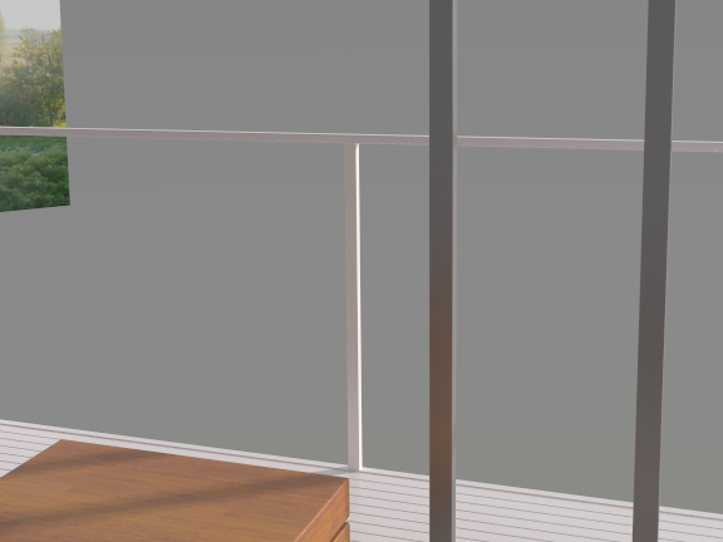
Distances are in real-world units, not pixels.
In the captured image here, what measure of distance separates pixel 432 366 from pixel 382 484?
38.7 inches

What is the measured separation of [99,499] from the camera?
2008mm

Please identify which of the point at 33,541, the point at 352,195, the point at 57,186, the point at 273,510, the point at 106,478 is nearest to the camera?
the point at 33,541

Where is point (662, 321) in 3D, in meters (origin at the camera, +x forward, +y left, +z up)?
(2.25, -0.60, -0.10)

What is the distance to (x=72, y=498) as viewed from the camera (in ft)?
6.60

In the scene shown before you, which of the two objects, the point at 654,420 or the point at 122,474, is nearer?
the point at 122,474

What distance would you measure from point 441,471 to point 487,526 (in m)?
0.65

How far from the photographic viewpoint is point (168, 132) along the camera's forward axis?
10.9ft

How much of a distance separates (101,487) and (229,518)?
0.93 feet

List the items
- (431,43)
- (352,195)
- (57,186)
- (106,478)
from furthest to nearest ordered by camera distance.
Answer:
(57,186)
(352,195)
(431,43)
(106,478)

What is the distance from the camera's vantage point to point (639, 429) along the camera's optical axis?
2.32m

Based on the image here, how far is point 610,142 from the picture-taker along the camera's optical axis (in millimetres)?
2925

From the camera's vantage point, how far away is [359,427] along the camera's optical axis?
11.0ft

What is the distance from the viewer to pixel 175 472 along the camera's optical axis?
213 centimetres

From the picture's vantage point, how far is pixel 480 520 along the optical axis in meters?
3.06

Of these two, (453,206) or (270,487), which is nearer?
(270,487)

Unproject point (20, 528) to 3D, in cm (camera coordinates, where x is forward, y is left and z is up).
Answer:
(190, 58, -44)

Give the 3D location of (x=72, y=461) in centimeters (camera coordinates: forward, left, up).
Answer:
(218, 57, -37)

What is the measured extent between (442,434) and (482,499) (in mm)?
833

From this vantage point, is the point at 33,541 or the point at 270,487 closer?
the point at 33,541

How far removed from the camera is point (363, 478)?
131 inches

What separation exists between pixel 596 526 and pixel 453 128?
1293 mm

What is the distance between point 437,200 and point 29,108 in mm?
21247
